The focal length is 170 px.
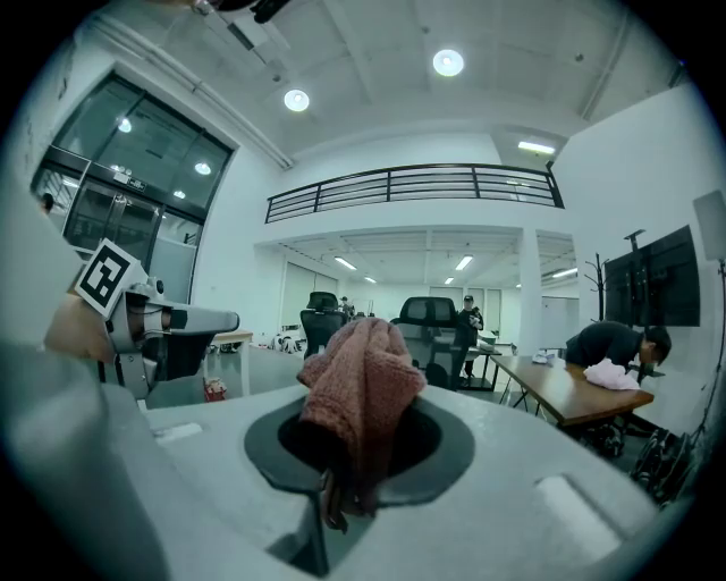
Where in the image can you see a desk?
[556,384]

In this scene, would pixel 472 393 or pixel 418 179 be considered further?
pixel 418 179

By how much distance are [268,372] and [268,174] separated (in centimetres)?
443.0

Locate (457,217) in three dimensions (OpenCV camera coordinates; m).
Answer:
(1.295, -1.084, 2.145)

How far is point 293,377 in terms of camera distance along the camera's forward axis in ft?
7.076

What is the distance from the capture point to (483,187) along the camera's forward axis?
7.246 ft

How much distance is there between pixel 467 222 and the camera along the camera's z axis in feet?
6.883

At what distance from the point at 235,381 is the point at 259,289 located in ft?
8.289

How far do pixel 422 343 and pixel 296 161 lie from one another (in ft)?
16.476

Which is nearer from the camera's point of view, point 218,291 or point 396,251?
point 218,291

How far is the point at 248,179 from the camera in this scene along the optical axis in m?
2.967

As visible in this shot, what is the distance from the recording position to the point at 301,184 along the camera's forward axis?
11.168 feet

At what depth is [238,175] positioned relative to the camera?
8.884 feet

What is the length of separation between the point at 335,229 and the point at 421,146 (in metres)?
2.379

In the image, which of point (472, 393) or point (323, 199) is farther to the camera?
point (323, 199)

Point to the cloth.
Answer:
[362, 386]

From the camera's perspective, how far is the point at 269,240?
3269 mm

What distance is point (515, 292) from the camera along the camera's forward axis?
14.663 ft

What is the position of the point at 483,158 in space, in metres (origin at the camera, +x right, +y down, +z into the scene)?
(2.133, -2.463, 2.262)
